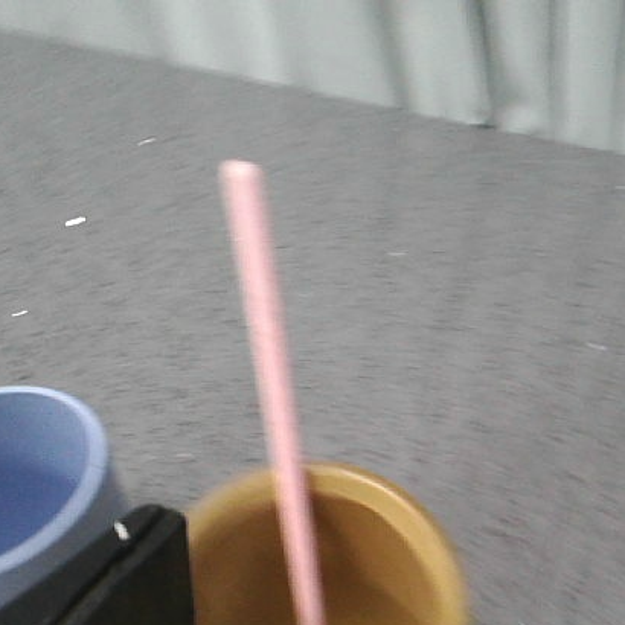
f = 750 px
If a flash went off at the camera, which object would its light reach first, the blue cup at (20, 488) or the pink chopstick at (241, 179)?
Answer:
the pink chopstick
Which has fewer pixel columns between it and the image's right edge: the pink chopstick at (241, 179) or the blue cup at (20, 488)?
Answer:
the pink chopstick
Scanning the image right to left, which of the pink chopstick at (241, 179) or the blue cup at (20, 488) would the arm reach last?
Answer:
the blue cup
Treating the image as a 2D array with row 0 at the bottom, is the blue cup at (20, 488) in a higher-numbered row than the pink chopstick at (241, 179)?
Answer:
no
